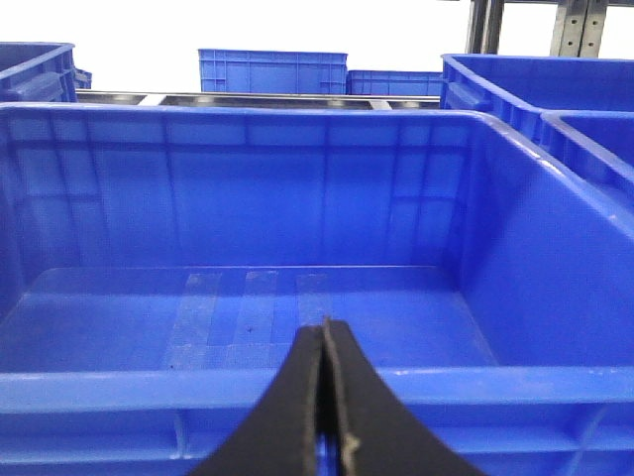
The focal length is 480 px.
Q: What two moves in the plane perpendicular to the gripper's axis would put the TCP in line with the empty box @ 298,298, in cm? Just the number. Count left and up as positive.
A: [1.6, -13.5]
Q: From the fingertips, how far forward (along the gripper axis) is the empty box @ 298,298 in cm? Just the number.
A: 27.4
